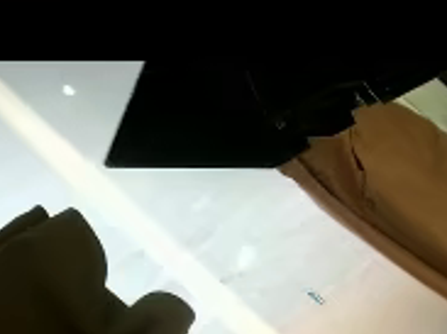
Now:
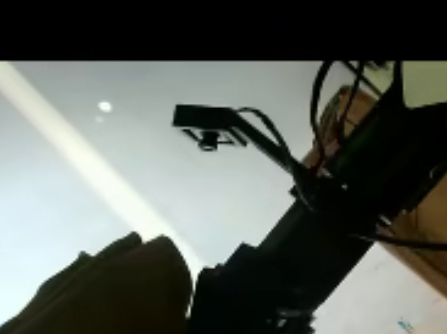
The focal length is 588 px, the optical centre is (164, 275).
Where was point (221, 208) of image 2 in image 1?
[149, 185]
